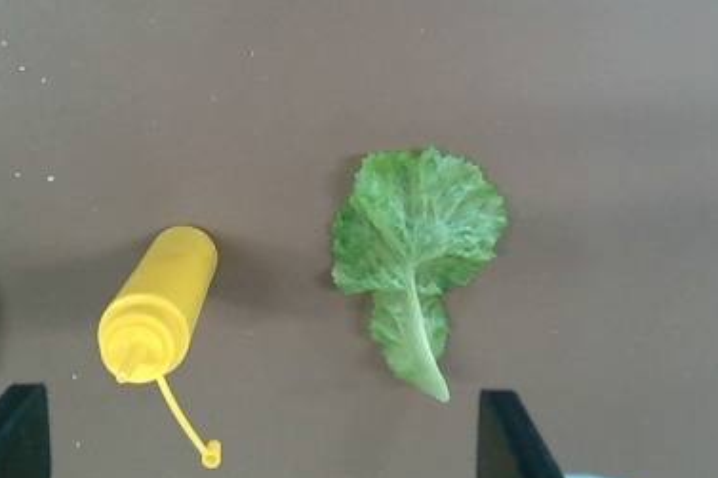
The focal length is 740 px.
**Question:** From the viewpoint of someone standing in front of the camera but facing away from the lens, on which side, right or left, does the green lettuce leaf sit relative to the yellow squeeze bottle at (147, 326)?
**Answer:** right

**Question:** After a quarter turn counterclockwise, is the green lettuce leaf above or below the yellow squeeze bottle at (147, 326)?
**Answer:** above

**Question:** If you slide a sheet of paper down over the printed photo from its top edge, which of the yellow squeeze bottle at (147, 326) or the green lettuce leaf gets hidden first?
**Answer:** the green lettuce leaf

